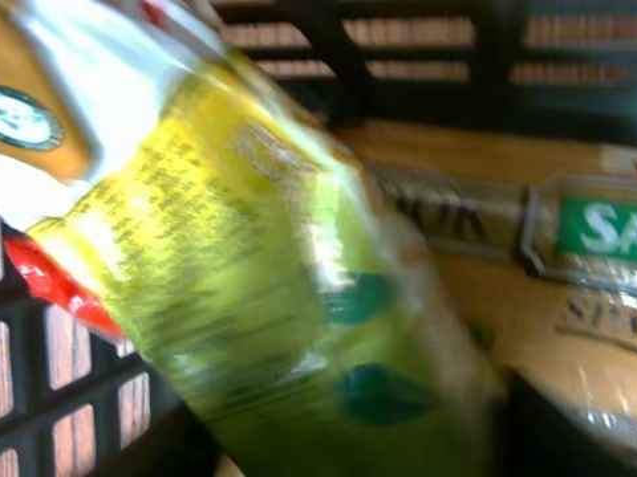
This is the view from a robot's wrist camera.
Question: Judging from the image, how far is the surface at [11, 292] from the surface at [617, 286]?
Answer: Roughly 14.1 cm.

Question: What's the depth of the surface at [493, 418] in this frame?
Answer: Roughly 7.3 cm.

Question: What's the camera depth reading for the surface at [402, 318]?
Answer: Roughly 6.4 cm.

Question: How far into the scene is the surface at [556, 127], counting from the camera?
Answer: Roughly 10.5 cm.

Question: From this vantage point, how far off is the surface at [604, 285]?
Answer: Roughly 8.6 cm.

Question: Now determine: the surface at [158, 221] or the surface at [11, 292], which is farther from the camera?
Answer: The surface at [11, 292].

